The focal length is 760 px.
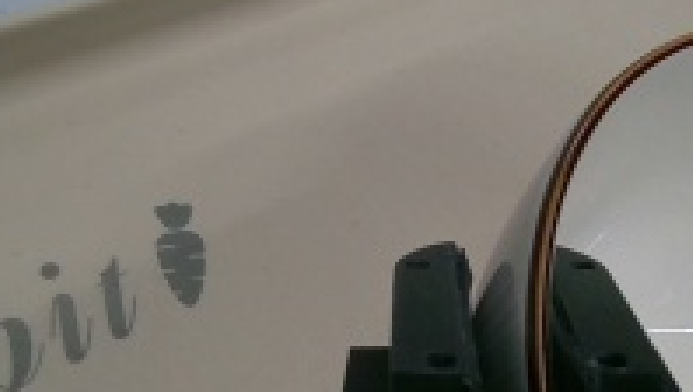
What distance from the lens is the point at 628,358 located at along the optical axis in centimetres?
7.1

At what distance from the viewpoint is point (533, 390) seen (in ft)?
0.230

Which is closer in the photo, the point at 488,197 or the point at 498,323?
the point at 498,323

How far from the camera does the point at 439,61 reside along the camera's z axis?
18.0cm

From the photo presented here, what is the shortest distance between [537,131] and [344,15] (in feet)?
0.169

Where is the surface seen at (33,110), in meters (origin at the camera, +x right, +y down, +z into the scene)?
(-0.056, -0.015, 0.145)

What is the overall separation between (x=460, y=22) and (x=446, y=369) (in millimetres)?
128

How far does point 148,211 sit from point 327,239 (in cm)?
3.3

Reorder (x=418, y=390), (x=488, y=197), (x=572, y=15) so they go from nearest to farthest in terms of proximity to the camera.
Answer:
(x=418, y=390) < (x=488, y=197) < (x=572, y=15)

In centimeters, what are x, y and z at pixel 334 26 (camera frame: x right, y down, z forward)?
(-0.2, -3.8, 17.6)

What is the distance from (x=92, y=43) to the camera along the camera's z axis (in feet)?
0.491

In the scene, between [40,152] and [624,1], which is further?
[624,1]

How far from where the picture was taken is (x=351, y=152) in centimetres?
15.9

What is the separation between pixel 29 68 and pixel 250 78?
0.041 m

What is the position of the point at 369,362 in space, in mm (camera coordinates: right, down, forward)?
(3, 19, 86)

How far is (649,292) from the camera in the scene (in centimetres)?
13.9

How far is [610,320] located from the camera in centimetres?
7.8

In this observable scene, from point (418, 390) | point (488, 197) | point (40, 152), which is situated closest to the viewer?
point (418, 390)

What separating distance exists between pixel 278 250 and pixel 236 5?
55 mm

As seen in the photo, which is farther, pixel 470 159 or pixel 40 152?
pixel 470 159

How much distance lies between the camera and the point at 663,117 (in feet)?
0.354

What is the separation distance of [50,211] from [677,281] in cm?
11.4

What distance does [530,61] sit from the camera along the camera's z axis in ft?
0.619
